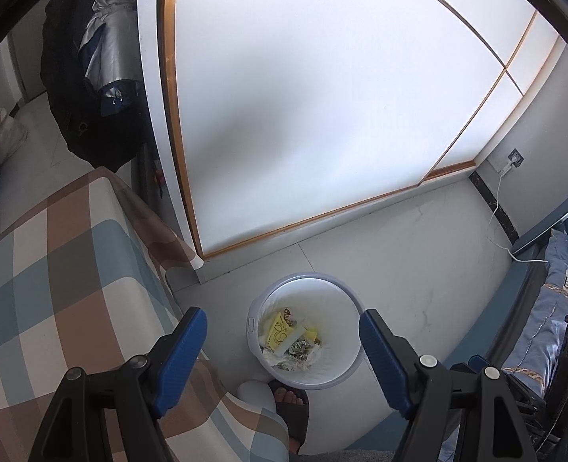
the pale tiled floor @ (409, 258) distance from lens ... 0.77 metres.
lens-to-yellow printed wrapper @ (280, 331) distance ... 0.54 metres.
spatial distance the yellow printed wrapper @ (280, 331) to the pale tiled floor @ (409, 258) ... 0.52 metres.
the spot at pixel (389, 234) observed depth ... 0.80 metres.
the spot at pixel (348, 420) depth estimate ... 0.47 metres.
farther-by the spot at pixel (251, 295) vs the spot at pixel (225, 176) ... 0.27 metres.
